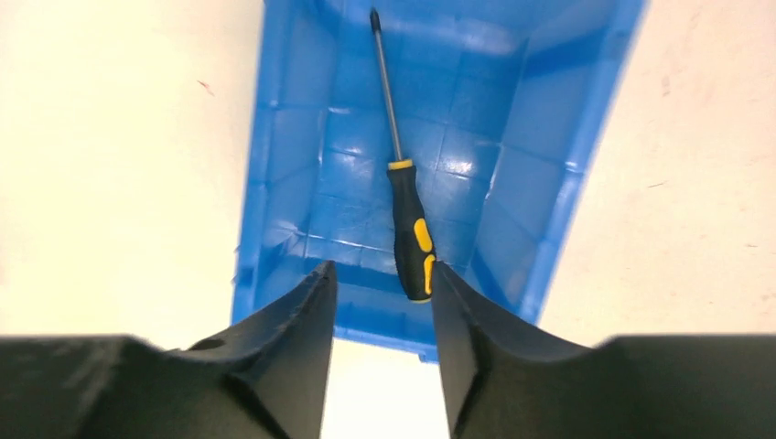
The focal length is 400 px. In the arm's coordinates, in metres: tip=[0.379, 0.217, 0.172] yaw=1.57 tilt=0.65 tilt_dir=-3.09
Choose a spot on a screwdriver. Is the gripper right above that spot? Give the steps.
Screwdriver: at (413, 251)
Spot straight below the gripper: (394, 203)
Error right in the image ≈ 0.014 m
Error up in the image ≈ -0.033 m
Image right, in the arm's axes = (cos(yaw), sin(yaw)) = (cos(1.57), sin(1.57)) = (0.001, 1.000)
Image up, in the arm's axes = (-sin(yaw), cos(yaw)) = (-1.000, 0.001)
Move = error right * image right + error up * image up = 0.014 * (0.001, 1.000) + (-0.033) * (-1.000, 0.001) = (0.033, 0.014) m
Goal = tip + move = (0.379, 0.217) + (0.033, 0.014) = (0.412, 0.231) m
Length of the move = sqrt(0.033^2 + 0.014^2) = 0.036 m
Lined up (within 0.02 m)? 0.036 >= 0.02, so no
